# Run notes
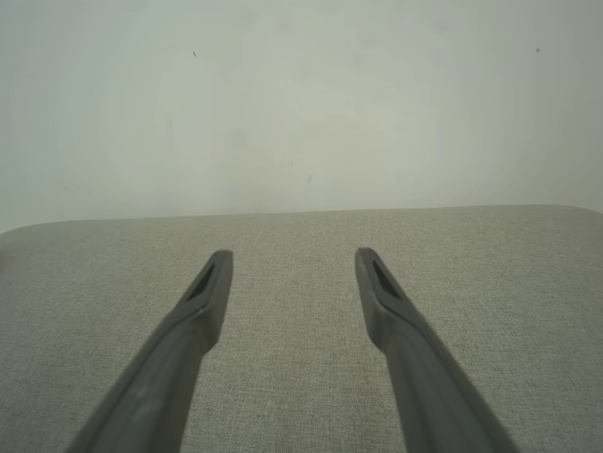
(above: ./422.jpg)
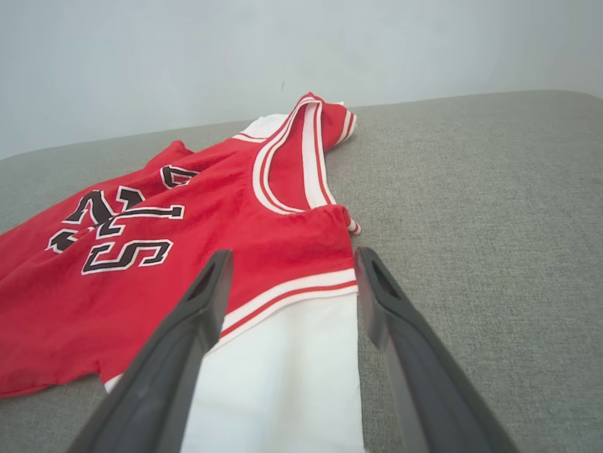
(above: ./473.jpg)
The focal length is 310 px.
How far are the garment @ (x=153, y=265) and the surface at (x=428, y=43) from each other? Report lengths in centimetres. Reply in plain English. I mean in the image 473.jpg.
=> Close to 51.3 cm.
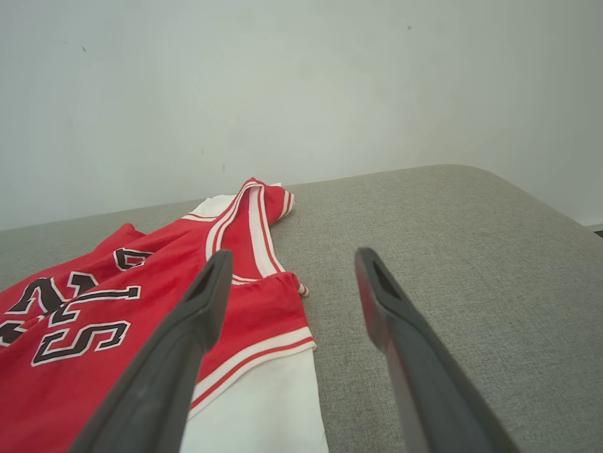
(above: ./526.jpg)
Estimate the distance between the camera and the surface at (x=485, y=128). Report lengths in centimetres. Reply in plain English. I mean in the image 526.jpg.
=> 60.5 cm from the camera.
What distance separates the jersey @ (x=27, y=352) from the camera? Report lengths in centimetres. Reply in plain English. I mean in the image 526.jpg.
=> Approximately 22.3 cm.
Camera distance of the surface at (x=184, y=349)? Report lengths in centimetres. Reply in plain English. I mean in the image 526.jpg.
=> Maybe 7.3 cm.
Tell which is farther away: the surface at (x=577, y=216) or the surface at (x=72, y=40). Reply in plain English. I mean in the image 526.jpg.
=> The surface at (x=577, y=216), by depth.
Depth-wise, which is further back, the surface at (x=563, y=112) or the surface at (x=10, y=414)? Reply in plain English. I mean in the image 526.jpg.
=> The surface at (x=563, y=112), it's more distant.
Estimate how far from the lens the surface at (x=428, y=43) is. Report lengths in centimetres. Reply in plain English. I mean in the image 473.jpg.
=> I'd estimate 48.2 cm.
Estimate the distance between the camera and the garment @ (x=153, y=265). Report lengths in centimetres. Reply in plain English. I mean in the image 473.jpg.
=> Close to 23.5 cm.
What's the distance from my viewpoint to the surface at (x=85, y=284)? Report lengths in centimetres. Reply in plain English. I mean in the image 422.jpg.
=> It's roughly 34.2 cm from the lens.
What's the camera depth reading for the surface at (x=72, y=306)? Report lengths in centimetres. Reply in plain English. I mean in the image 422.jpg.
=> Somewhere near 31.3 cm.
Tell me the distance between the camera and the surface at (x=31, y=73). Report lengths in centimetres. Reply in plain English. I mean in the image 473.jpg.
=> I'd say 60.7 cm.
